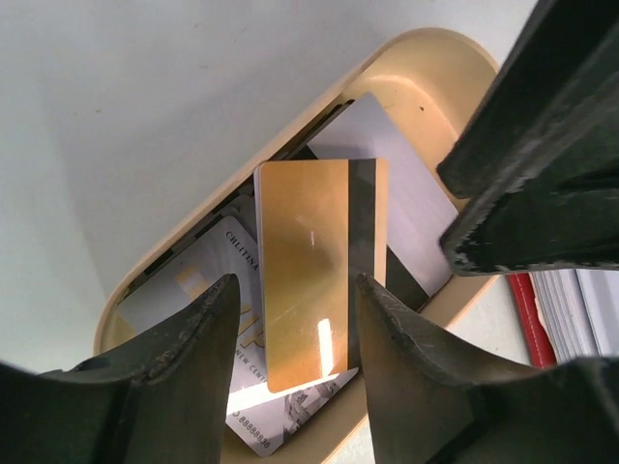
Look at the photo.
the gold card actual length (inches) = 3.3
the gold card depth (inches) = 5.9
